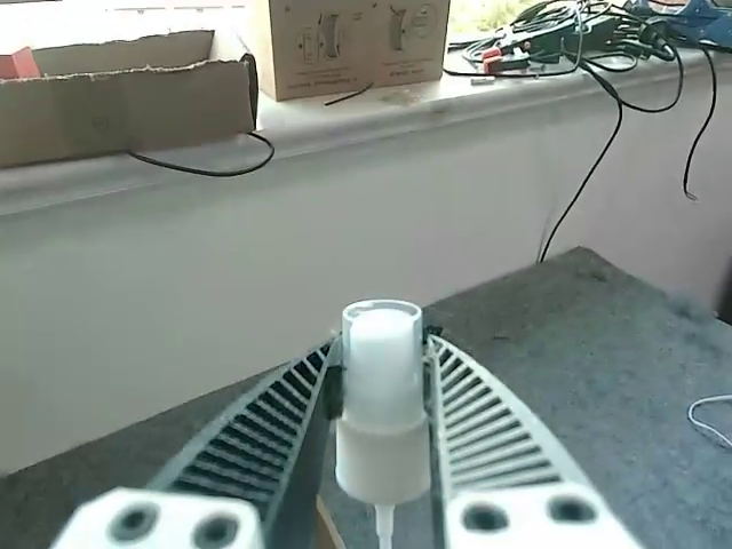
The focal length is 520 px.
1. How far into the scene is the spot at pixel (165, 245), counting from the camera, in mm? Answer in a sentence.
It's roughly 434 millimetres from the lens.
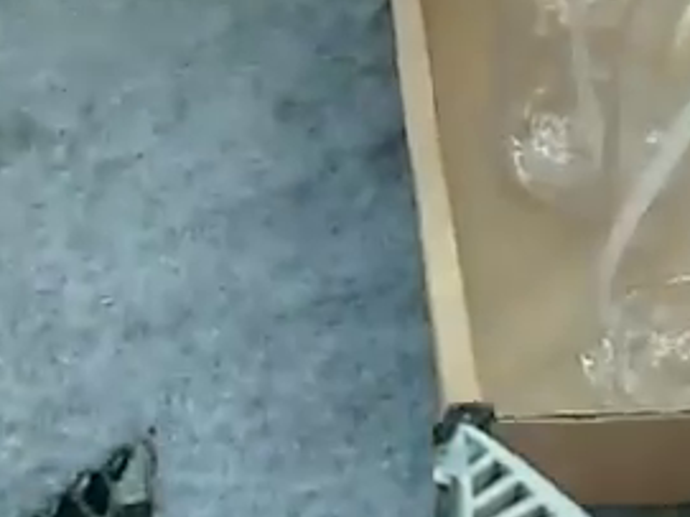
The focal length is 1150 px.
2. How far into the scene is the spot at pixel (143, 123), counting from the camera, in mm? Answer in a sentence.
It's roughly 278 millimetres from the lens.
